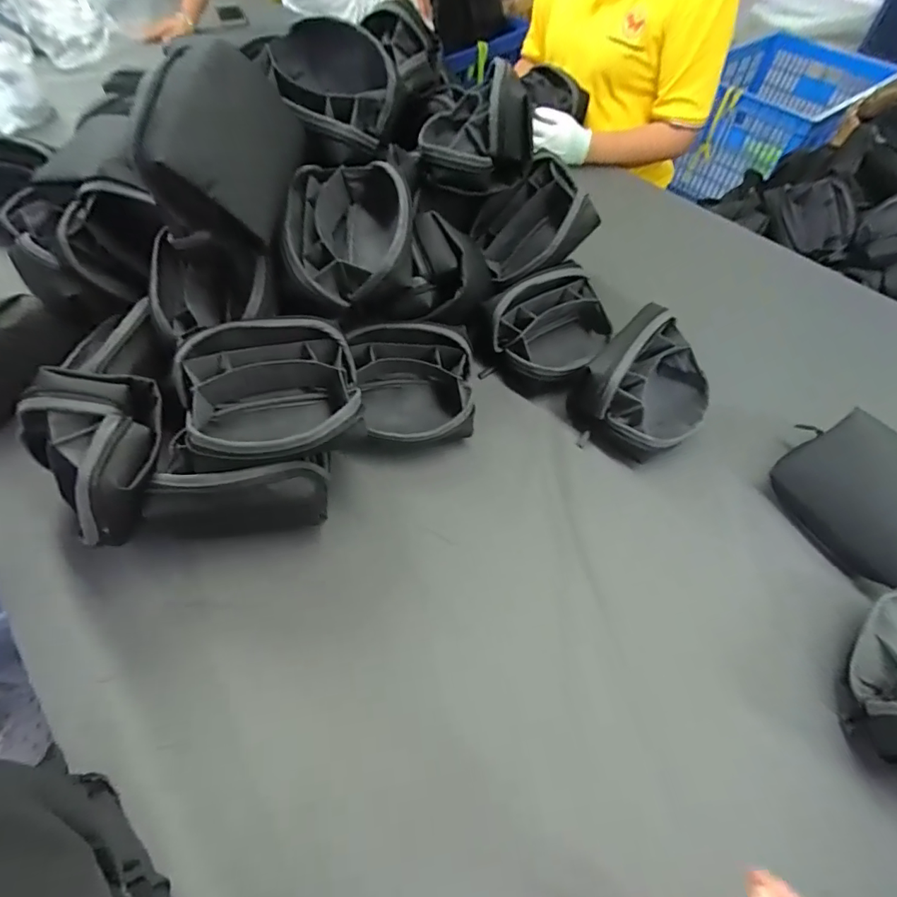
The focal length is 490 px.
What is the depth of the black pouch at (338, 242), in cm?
56.9
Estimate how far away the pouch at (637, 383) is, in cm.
60.3
